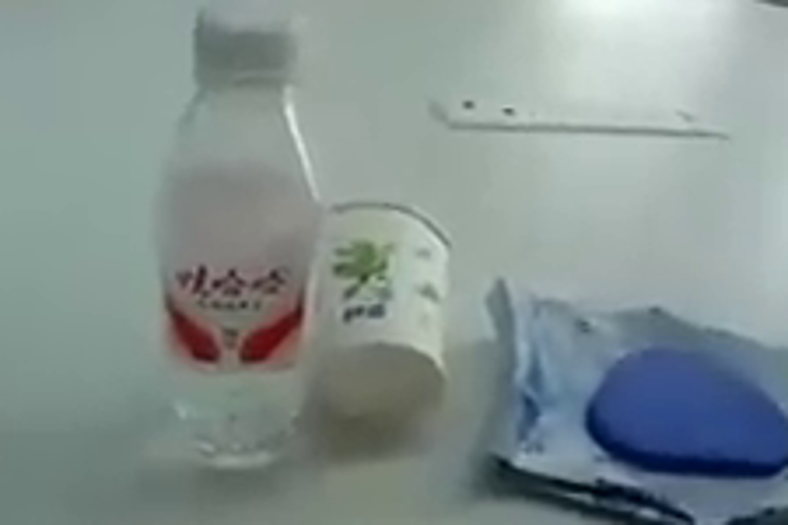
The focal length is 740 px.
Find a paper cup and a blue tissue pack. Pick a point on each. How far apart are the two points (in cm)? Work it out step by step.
Paper cup: pixel (383, 278), depth ~ 30.2 cm
Blue tissue pack: pixel (649, 418), depth ~ 31.4 cm
Gap in the image plane ~ 13.7 cm
Depth gap = 31.4 - 30.2 = 1.2 cm
Total distance = sqrt(gap in the image plane**2 + depth gap**2) = sqrt(13.7**2 + 1.2**2) = 13.8 cm
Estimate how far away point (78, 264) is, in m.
0.374
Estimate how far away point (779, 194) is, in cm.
55.3
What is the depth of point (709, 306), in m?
0.412
